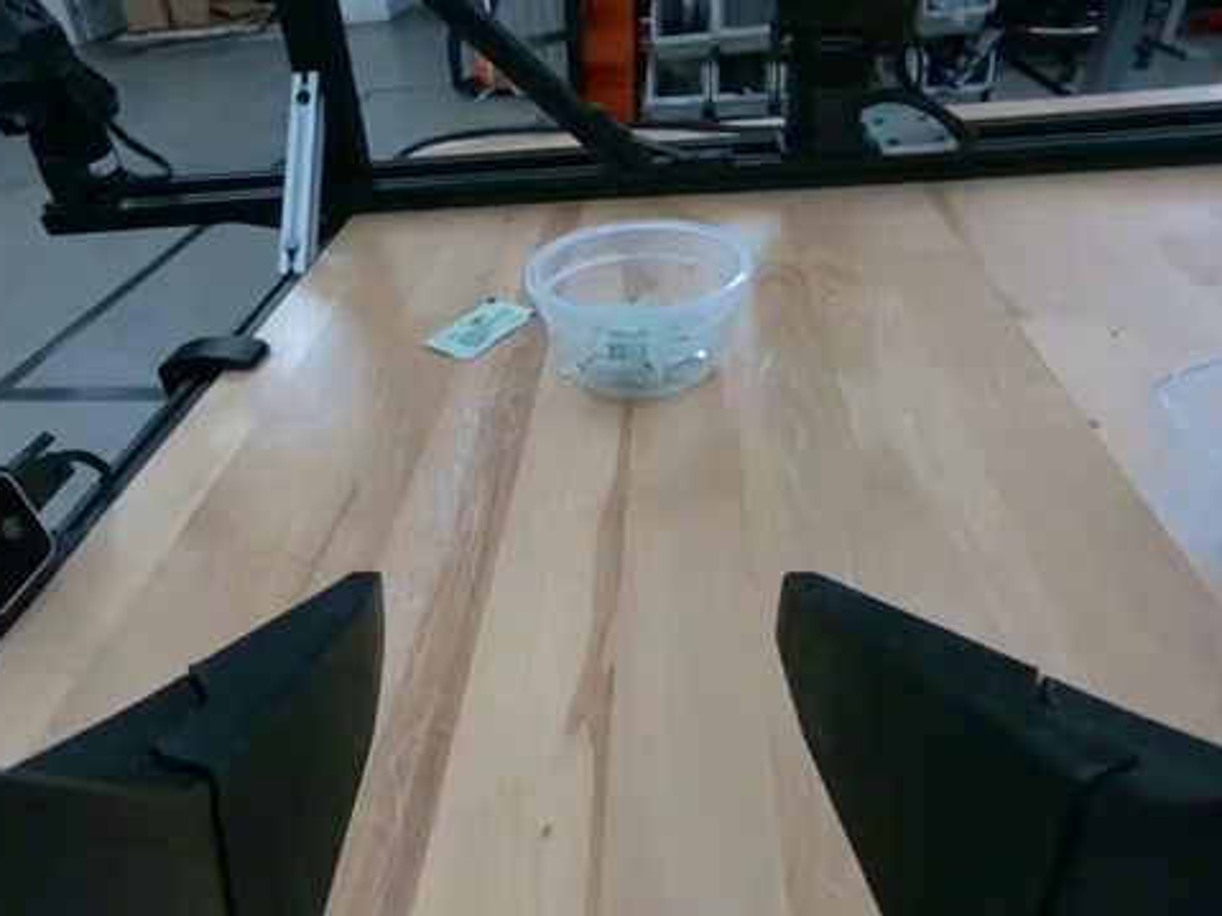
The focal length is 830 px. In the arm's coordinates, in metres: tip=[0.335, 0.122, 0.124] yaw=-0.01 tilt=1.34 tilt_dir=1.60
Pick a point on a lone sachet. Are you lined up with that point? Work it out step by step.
Lone sachet: pixel (475, 330)
Spot straight below the gripper: below the picture
Offset right in the picture ≈ -0.042 m
Offset up in the picture ≈ 0.345 m
Picture right, in the arm's axes = (cos(yaw), sin(yaw)) = (cos(-0.01), sin(-0.01)) = (1.000, -0.010)
Picture up, in the arm's axes = (-sin(yaw), cos(yaw)) = (0.010, 1.000)
Move = offset right × picture right + offset up × picture up = -0.042 × (1.000, -0.010) + 0.345 × (0.010, 1.000) = (-0.039, 0.345) m
Target = tip + move = (0.335, 0.122) + (-0.039, 0.345) = (0.296, 0.467) m
Distance to move = √((-0.039)² + 0.345²) = 0.347 m
Lined up (within 0.02 m)? 0.347 ≥ 0.02, so no
